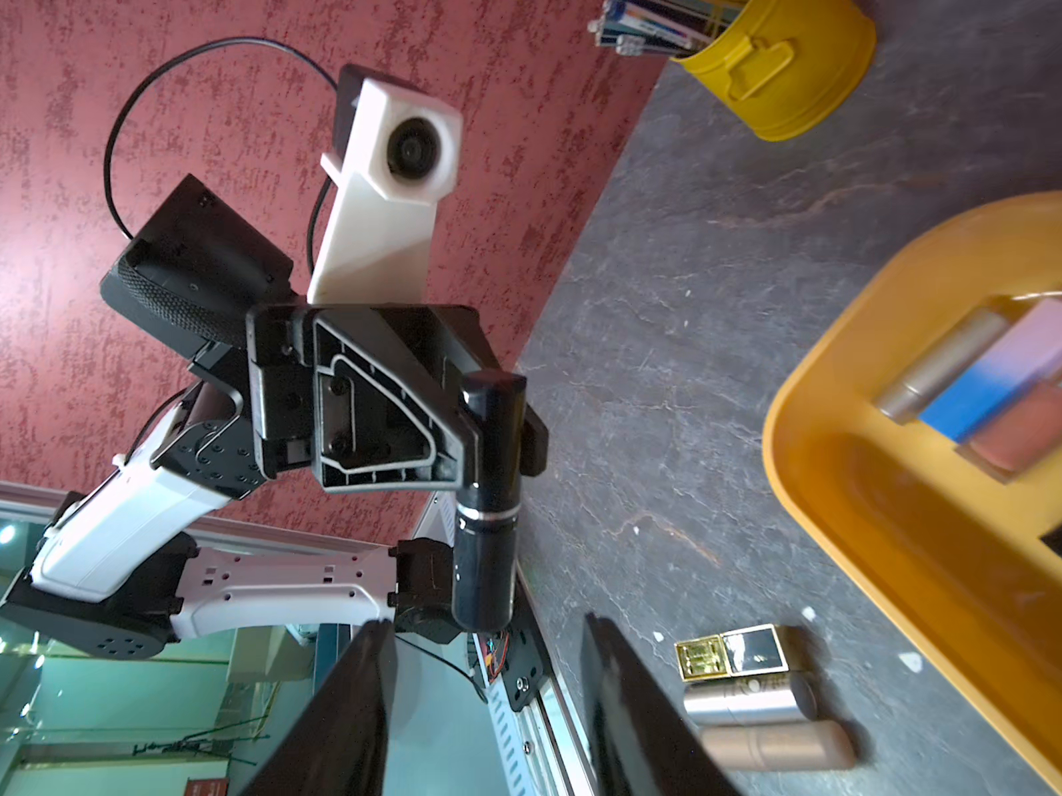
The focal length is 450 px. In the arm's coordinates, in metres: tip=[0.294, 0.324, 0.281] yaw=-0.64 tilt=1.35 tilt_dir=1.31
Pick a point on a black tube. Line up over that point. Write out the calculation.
Black tube: pixel (489, 497)
Going straight down, the gripper lands at: (999, 719)
Gap right in the picture ≈ -0.008 m
Gap up in the picture ≈ 0.038 m
Picture right, in the arm's axes = (cos(yaw), sin(yaw)) = (cos(-0.64), sin(-0.64)) = (0.802, -0.597)
Picture up, in the arm's axes = (-sin(yaw), cos(yaw)) = (0.597, 0.802)
Move = gap right · picture right + gap up · picture up = -0.008 · (0.802, -0.597) + 0.038 · (0.597, 0.802) = (0.016, 0.035) m
Goal = tip + move = (0.294, 0.324) + (0.016, 0.035) = (0.310, 0.359) m
Distance to move = √(0.016² + 0.035²) = 0.038 m
Already lined up (within 0.02 m)? 0.038 ≥ 0.02, so no
